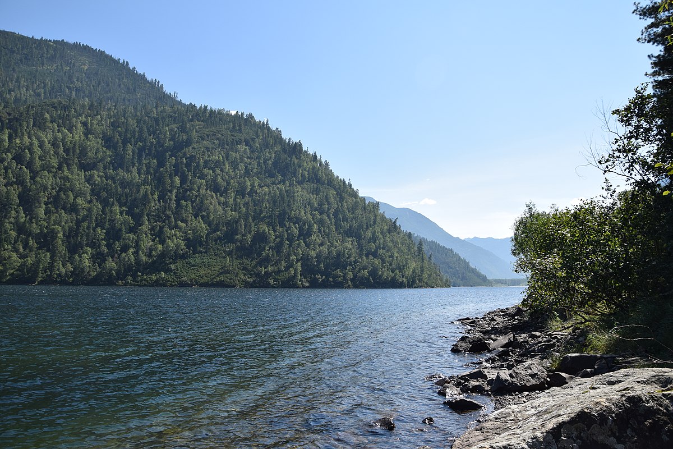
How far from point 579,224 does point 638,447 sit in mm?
23274

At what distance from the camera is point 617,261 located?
24.5 m

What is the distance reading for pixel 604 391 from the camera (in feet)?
33.6

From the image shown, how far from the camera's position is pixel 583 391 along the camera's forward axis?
37.8ft

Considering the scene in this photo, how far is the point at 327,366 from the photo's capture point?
3244 centimetres

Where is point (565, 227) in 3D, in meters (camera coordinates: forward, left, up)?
(29.17, -18.28, -0.20)

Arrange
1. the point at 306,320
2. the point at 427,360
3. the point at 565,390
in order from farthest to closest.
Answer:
the point at 306,320, the point at 427,360, the point at 565,390

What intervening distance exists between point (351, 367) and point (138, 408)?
16809 mm

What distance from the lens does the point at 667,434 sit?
8312mm

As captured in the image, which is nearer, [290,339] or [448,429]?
[448,429]

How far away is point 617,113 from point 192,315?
240 feet

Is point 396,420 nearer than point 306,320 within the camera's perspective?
Yes

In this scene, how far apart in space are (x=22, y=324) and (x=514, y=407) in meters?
65.3

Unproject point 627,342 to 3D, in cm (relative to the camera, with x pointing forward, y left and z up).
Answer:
(2003, -1596, -647)

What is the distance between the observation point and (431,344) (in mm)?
44000

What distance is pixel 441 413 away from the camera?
20109 millimetres

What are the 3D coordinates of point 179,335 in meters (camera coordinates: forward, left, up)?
(47.94, 20.55, -14.59)

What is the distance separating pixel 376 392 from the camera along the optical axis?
24688 mm

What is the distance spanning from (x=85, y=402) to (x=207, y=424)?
29.6ft

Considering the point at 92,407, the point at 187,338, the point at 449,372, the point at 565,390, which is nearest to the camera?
the point at 565,390

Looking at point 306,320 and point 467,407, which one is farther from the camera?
point 306,320

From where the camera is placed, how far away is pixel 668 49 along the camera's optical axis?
1001 inches

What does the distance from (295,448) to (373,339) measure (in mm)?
32651
